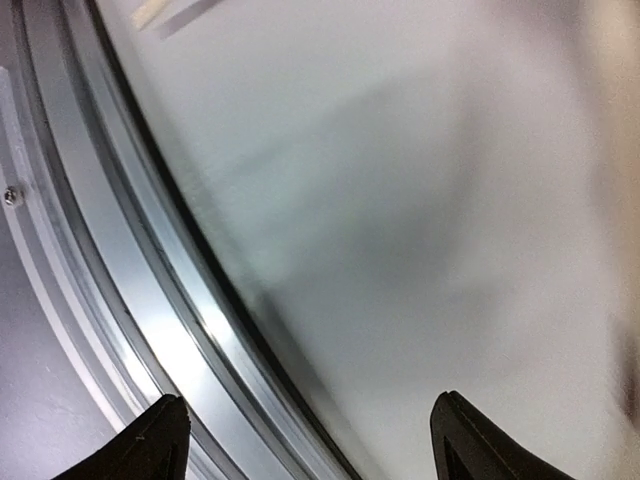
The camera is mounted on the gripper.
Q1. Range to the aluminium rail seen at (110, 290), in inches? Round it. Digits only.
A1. 5

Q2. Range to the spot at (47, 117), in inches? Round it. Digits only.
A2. 5

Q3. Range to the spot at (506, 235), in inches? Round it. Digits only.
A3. 6

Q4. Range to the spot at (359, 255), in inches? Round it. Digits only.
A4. 6

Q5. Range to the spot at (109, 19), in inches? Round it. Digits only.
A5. 6

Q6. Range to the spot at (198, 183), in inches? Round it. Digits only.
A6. 6

